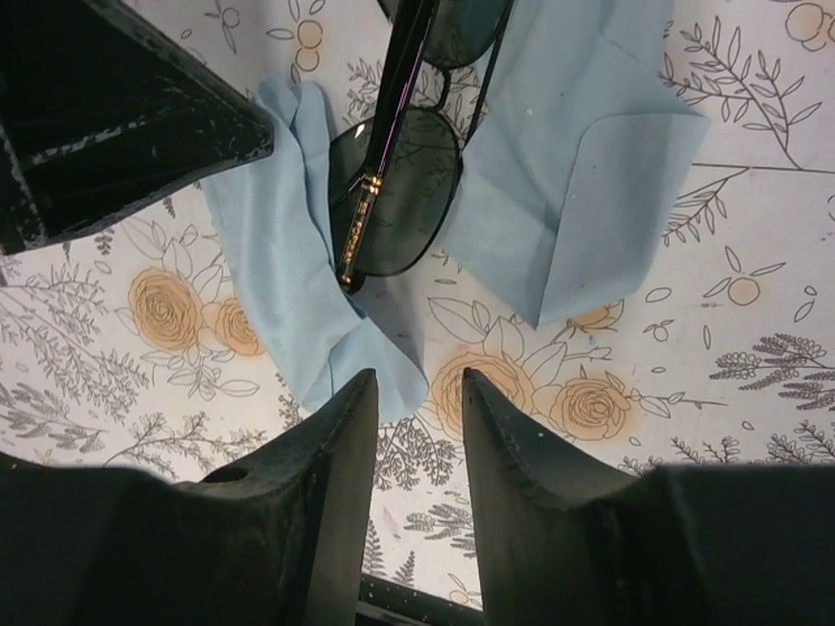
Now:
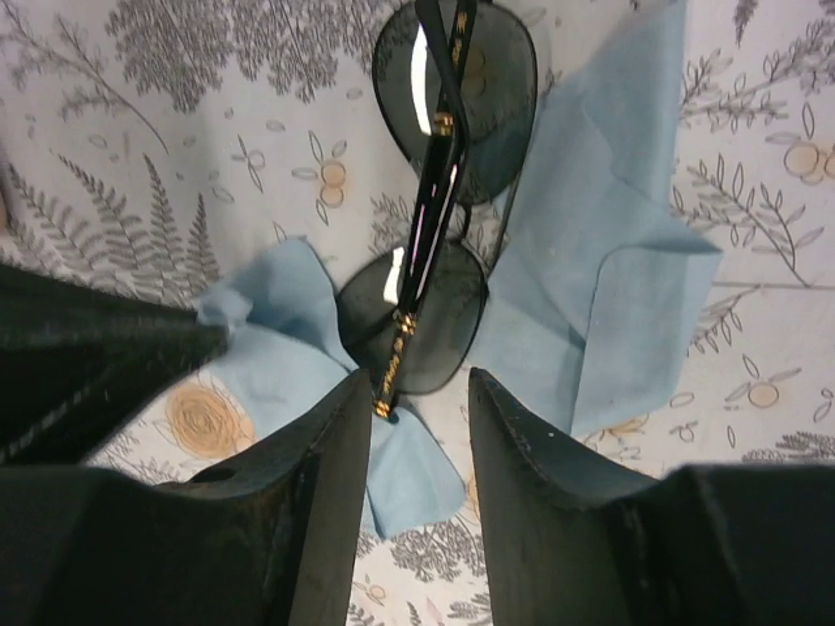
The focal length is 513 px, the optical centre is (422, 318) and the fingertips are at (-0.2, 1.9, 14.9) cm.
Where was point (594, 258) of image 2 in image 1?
[575, 128]
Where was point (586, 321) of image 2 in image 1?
[562, 197]
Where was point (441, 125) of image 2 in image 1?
out of view
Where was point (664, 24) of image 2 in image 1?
out of view
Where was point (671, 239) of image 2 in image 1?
[658, 108]
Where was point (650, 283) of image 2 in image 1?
[632, 157]
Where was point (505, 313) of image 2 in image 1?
[479, 190]
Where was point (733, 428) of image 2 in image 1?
[710, 328]
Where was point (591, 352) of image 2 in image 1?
[565, 232]
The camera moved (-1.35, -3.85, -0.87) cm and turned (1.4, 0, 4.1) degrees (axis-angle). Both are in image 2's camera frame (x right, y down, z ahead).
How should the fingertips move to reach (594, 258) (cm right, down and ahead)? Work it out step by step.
Same point in image 1: (575, 128)
Lens distortion: small
With the camera's turn undone = (575, 128) rotated by (-1.4, 0, -4.1) degrees = (560, 132)
Disparity in y = 132 - 258 = -126 px
Pixels from centre = 132 - 318 = -186 px
Depth = (focal length * move down - pixels from centre * move ahead) / disparity = (513 * (-3.85) - (-186) * (-0.87)) / (-126) = (-1975.05 - 161.82) / (-126) = -2136.87 / (-126) = 17.0 cm
Right of the camera = (x - centre x) * depth / focal length = (594 - 422) * 17.0 / 513 = 5.7 cm
Down from the camera = (y - centre y) * depth / focal length = (258 - 318) * 17.0 / 513 = -2.0 cm
From the fingertips = (right, down, depth) - fingertips = (5.7, -2.0, 17.0) - (-0.2, 1.9, 14.9) = (5.9, -3.9, 2.1) cm
Between the fingers? no
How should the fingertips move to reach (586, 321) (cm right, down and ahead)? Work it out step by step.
Same point in image 1: (562, 197)
Lens distortion: small
With the camera's turn undone = (562, 197) rotated by (-1.4, 0, -4.1) degrees = (553, 201)
Disparity in y = 201 - 321 = -120 px
Pixels from centre = 201 - 318 = -117 px
Depth = (focal length * move down - pixels from centre * move ahead) / disparity = (513 * (-3.85) - (-117) * (-0.87)) / (-120) = (-1975.05 - 101.79) / (-120) = -2076.84 / (-120) = 17.3 cm
Right of the camera = (x - centre x) * depth / focal length = (586 - 422) * 17.3 / 513 = 5.5 cm
Down from the camera = (y - centre y) * depth / focal length = (321 - 318) * 17.3 / 513 = 0.1 cm
From the fingertips = (right, down, depth) - fingertips = (5.5, 0.1, 17.3) - (-0.2, 1.9, 14.9) = (5.7, -1.8, 2.4) cm
Between the fingers? no
